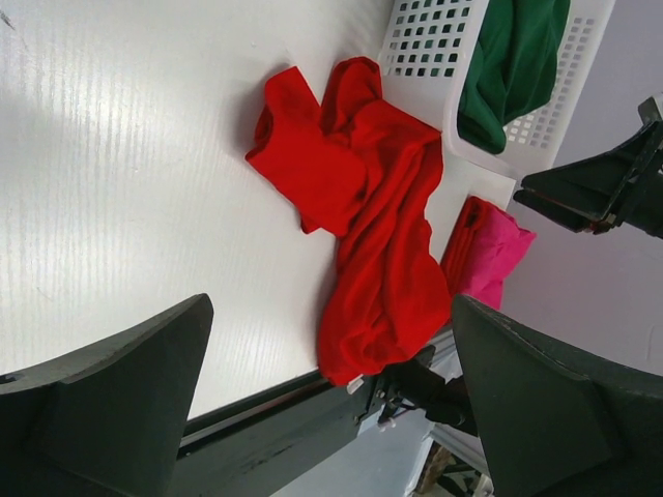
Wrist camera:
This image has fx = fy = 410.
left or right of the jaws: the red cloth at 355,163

right

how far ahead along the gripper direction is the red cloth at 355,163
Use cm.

approx. 19.2 centimetres

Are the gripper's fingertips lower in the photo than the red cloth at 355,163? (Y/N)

Y

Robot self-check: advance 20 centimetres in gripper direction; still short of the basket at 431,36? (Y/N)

Y

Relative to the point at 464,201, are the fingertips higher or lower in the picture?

lower

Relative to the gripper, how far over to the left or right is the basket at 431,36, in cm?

7.5 centimetres to the right

